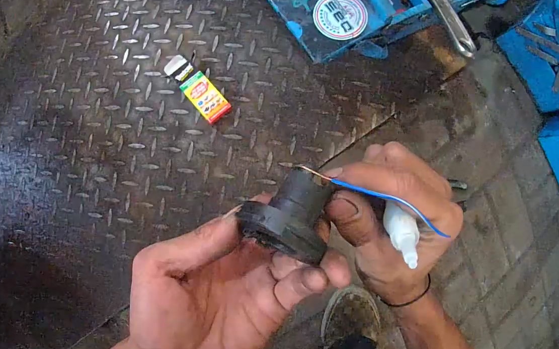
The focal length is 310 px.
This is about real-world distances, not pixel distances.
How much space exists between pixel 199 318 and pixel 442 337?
0.21 m

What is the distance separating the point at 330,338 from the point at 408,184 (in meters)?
0.39

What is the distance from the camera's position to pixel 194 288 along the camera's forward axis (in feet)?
0.56

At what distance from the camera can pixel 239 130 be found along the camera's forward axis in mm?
473

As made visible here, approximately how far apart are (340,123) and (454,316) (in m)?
0.44

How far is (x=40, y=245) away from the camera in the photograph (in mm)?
435

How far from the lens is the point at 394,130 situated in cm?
49.5

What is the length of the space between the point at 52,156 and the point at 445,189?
0.58 meters

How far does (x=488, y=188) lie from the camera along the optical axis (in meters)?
0.51

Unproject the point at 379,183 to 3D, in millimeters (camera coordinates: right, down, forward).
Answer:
(53, 4, 159)

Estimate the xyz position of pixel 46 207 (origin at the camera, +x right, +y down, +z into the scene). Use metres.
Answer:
(-0.421, 0.046, 0.445)

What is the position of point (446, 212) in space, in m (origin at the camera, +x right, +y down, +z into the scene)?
(0.100, 0.020, 0.166)

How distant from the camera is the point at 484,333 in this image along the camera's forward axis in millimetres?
518

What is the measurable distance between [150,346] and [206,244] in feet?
0.22

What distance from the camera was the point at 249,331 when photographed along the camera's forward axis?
16.5 cm

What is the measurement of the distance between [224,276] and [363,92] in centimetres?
40.2

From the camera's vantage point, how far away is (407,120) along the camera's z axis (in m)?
0.50

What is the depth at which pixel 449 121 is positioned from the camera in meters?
0.51
